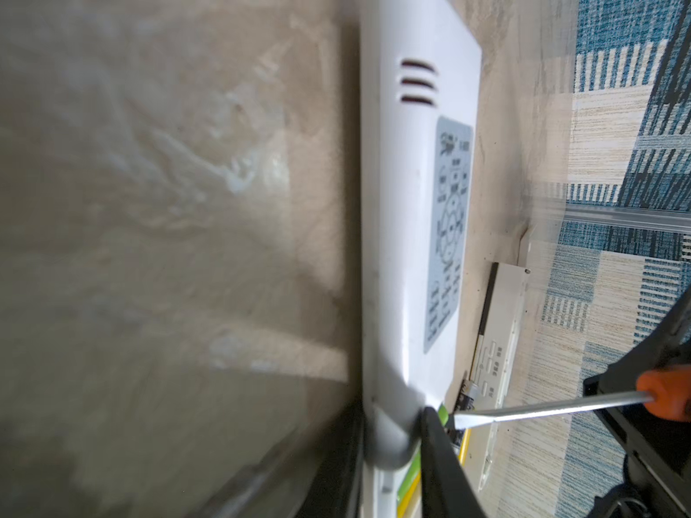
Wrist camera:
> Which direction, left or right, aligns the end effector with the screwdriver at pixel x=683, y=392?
right
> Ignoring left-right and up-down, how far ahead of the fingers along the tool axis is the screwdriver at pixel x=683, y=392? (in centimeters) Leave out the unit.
2.8
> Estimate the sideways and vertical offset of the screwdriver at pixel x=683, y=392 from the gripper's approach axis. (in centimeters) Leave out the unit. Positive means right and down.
[13.2, 2.2]
